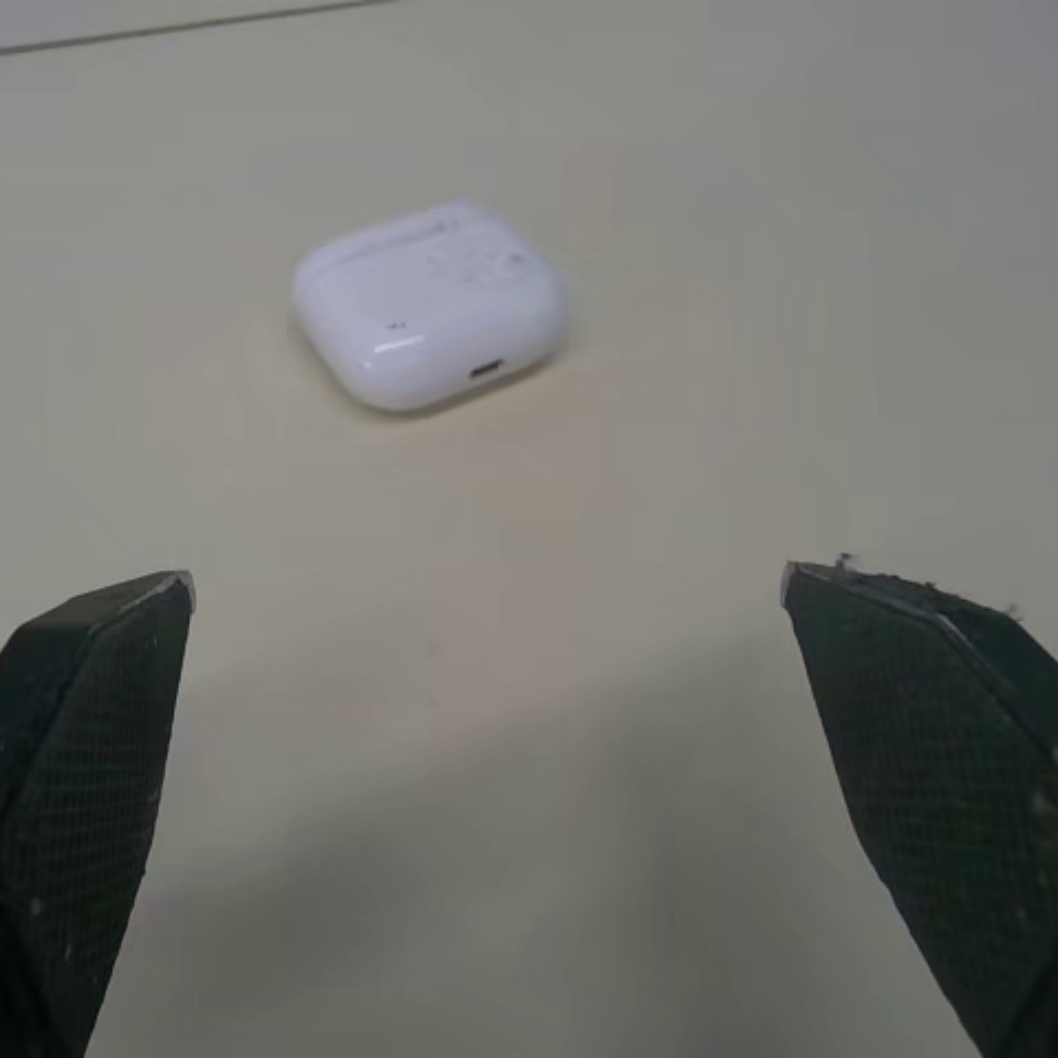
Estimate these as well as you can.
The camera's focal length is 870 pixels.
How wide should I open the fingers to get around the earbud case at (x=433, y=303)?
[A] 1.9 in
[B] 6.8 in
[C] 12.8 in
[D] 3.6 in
[A]
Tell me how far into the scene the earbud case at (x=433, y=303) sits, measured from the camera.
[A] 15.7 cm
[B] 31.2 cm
[A]
